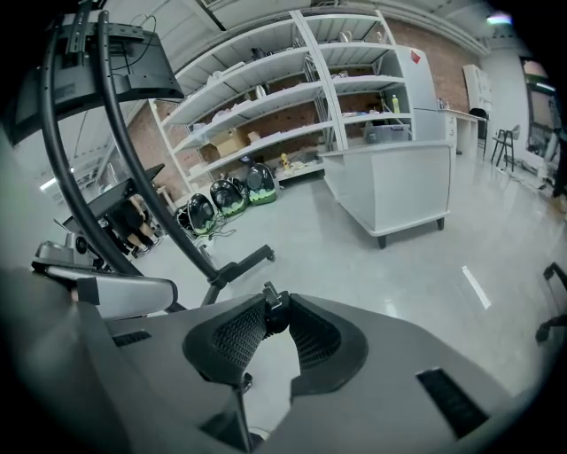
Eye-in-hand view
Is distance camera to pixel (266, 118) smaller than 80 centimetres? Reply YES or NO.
NO.
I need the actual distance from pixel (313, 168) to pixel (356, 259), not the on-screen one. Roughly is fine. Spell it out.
One hundred twenty centimetres.
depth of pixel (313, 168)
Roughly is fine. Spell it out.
One hundred forty-four centimetres.
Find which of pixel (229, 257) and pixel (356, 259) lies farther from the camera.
Pixel (229, 257).
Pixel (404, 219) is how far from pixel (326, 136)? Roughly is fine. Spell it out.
One hundred seventy centimetres.
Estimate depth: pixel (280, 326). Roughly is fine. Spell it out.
Ten centimetres.
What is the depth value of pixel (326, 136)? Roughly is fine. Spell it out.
One hundred sixty-two centimetres.
